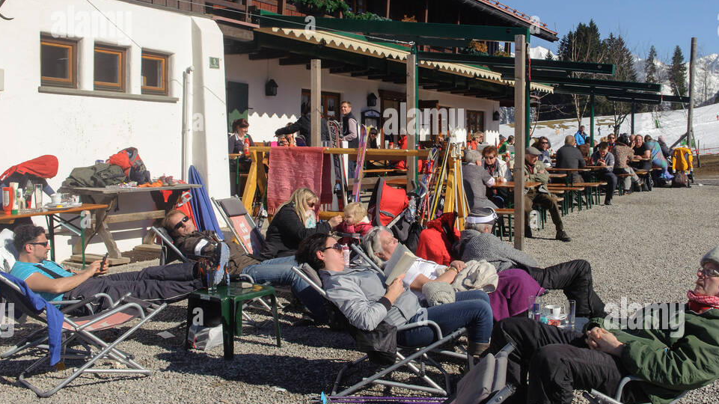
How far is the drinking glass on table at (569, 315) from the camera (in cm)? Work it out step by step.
Opposite edges: (570, 299), (569, 330)
Actual size ~ 18.5 cm
Size in the image = sqrt((570 - 569)**2 + (330 - 299)**2) = 31 px
Focal length ~ 660 px
Depth = focal length * actual size / size in the image = 660 * 18.5 / 31 = 393.9 cm
